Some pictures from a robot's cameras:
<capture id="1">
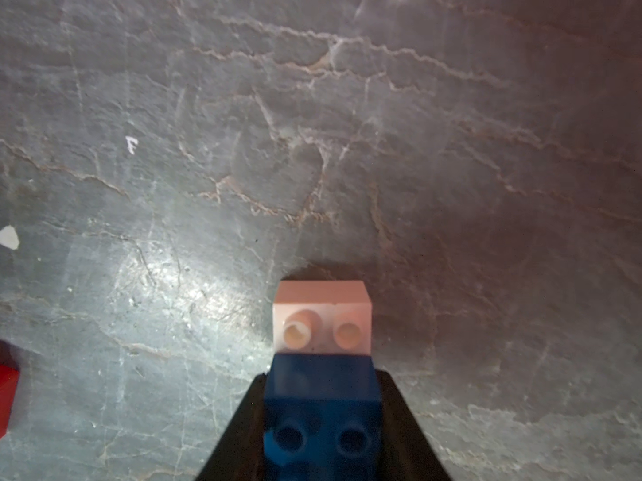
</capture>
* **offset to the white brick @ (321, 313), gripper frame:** 0.1 inches to the right, 0.8 inches up and 0.4 inches forward
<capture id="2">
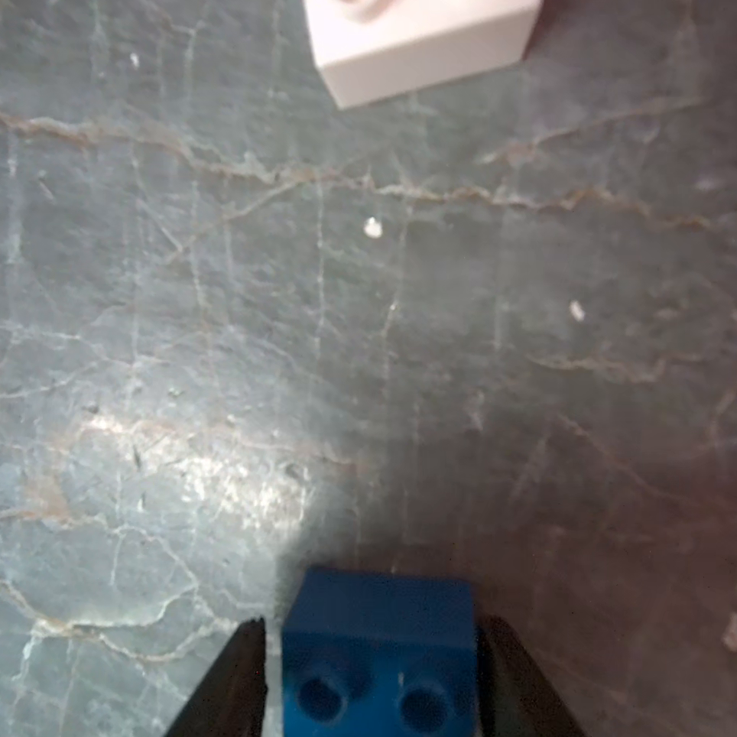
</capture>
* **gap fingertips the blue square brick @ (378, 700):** 0.5 inches
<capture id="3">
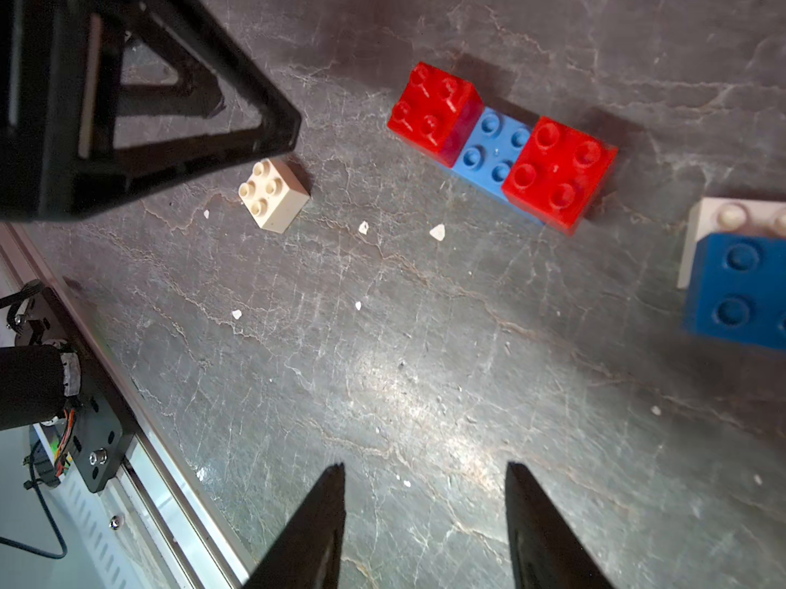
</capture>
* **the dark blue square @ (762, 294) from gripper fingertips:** 4.6 inches
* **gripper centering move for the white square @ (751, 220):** 4.6 inches to the right and 1.9 inches up
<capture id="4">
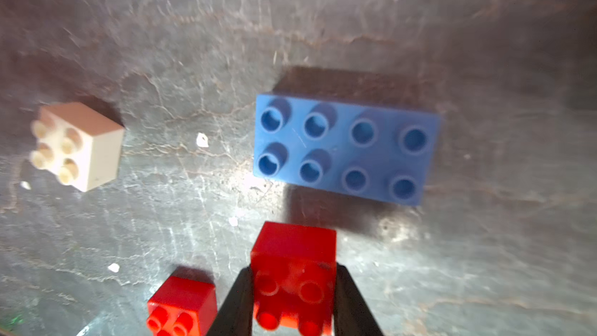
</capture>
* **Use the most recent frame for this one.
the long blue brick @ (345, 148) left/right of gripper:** right
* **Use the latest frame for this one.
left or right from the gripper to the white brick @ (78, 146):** left
